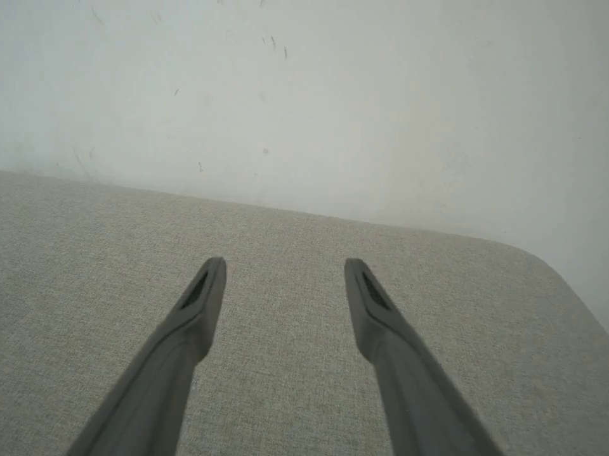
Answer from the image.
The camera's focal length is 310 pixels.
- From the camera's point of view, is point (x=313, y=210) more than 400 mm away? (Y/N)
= Y
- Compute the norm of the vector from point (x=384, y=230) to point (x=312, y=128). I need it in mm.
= 198
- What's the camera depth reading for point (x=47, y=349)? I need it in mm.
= 221
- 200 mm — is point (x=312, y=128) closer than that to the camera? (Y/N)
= N
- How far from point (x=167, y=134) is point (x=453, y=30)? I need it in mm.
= 462
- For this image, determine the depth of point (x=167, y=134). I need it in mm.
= 541
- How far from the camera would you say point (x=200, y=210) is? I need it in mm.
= 423
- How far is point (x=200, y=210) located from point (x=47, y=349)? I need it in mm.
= 238
